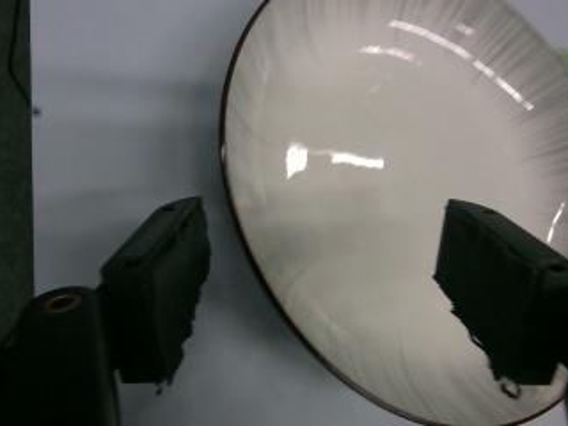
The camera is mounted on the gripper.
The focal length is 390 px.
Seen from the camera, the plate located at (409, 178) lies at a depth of 17.0 centimeters.
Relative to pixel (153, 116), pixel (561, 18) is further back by 10.9 centimeters.
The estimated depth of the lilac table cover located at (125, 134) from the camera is 13.3 centimeters.
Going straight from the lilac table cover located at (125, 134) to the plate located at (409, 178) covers 11.7 centimeters.
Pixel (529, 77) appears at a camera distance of 18.5 centimeters.
